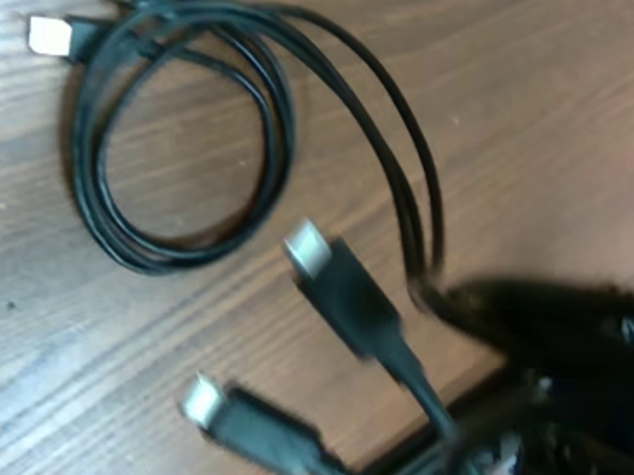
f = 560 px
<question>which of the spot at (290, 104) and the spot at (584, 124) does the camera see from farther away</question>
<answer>My answer is the spot at (584, 124).</answer>
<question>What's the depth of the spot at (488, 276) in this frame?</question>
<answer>Depth: 43.8 cm.</answer>
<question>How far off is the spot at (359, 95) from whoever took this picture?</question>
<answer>The depth is 30.9 cm.</answer>
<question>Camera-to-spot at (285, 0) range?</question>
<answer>Roughly 26.3 cm.</answer>
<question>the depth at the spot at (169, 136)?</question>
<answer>About 24.6 cm.</answer>
